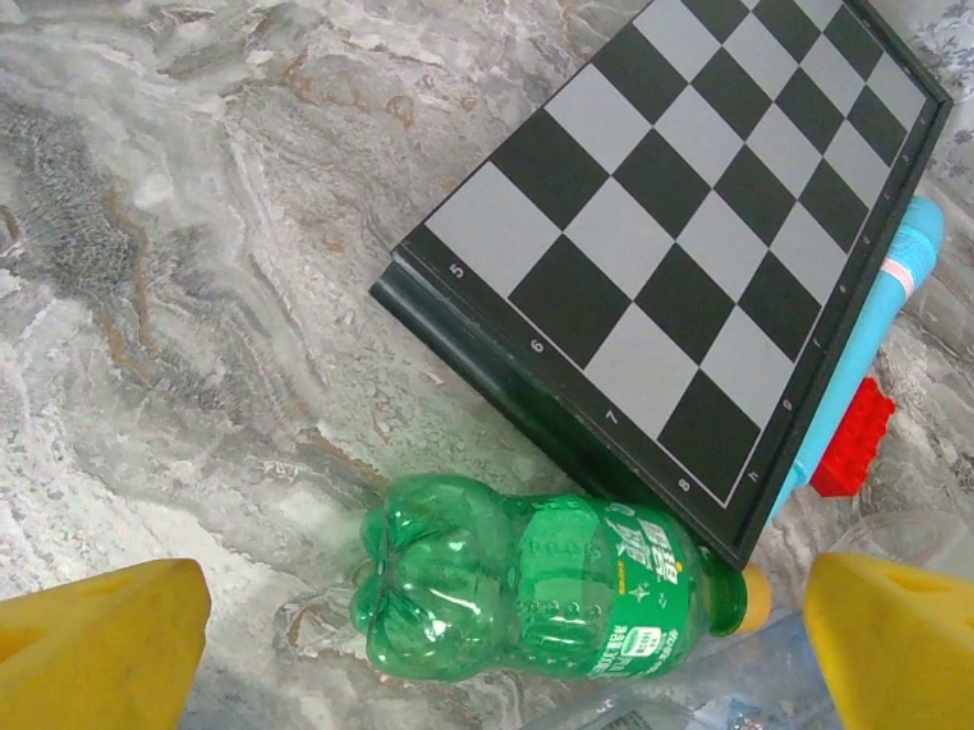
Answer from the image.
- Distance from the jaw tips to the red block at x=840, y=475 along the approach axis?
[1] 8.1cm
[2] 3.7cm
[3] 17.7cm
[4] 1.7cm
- 3
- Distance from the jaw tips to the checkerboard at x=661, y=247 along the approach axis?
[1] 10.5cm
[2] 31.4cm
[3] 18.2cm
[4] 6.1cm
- 3
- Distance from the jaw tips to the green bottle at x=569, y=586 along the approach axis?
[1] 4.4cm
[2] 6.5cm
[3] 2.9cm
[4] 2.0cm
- 2
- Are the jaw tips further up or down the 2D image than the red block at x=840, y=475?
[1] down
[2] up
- 1
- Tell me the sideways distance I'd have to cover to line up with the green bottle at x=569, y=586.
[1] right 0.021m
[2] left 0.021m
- 1
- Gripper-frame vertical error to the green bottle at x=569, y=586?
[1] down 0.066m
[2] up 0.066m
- 1
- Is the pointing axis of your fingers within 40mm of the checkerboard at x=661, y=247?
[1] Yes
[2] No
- 2
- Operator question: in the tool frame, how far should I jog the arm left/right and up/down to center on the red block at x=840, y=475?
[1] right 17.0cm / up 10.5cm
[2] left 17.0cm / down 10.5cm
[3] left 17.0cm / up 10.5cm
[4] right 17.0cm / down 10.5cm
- 4
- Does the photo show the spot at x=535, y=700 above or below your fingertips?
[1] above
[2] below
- 2
